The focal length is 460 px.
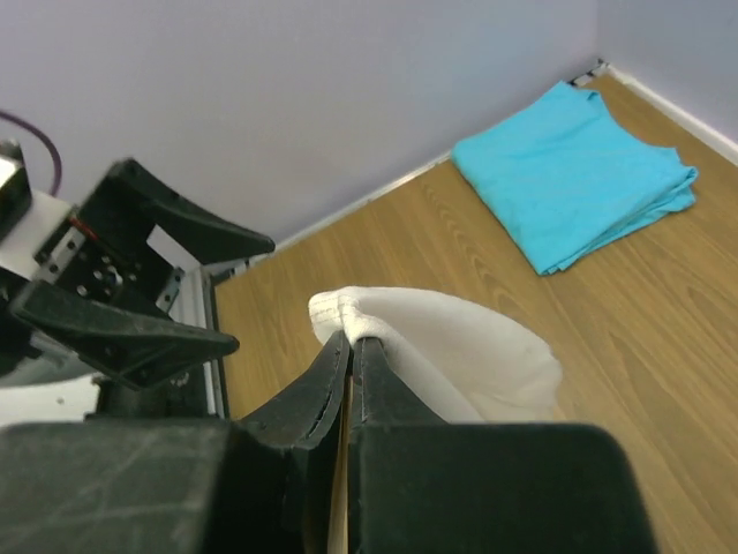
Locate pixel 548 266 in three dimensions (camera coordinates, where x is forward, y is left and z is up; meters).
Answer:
(0.537, -0.209, 0.017)

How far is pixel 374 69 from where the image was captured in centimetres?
62.7

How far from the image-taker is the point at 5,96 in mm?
521

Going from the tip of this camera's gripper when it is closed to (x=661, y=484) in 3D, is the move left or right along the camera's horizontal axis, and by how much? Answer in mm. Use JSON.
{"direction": "right", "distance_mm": 262}

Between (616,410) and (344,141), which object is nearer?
(616,410)

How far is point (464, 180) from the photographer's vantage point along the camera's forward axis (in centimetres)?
67.4

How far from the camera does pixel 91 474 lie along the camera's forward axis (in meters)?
0.032

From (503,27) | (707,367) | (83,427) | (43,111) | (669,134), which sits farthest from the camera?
(503,27)

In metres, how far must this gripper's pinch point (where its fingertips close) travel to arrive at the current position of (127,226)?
0.255

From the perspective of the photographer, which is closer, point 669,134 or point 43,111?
point 43,111

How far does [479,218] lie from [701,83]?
1.015 feet

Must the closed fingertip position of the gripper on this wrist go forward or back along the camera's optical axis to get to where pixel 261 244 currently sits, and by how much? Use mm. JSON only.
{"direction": "forward", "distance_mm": 206}

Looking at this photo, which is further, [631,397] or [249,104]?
[249,104]

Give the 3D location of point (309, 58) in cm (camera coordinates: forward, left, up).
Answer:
(59.1, 8.0, 28.9)

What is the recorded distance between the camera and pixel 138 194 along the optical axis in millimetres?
325

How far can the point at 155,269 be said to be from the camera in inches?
13.58

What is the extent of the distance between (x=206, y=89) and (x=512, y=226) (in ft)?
1.412

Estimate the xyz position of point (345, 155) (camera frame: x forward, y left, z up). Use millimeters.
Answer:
(713, 41, 195)

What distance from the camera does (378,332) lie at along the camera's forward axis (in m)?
0.138

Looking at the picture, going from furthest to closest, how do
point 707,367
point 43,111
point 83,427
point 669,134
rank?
point 669,134 > point 43,111 > point 707,367 > point 83,427

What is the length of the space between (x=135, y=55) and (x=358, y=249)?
37.1 centimetres

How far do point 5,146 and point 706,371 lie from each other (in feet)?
1.918

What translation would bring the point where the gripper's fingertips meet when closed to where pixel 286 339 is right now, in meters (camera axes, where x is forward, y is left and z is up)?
(0.498, 0.115, -0.065)

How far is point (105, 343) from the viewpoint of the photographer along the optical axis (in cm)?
28.2

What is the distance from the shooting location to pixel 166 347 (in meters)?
0.295

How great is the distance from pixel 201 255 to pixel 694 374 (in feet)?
1.532

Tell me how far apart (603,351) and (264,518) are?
1.651 feet
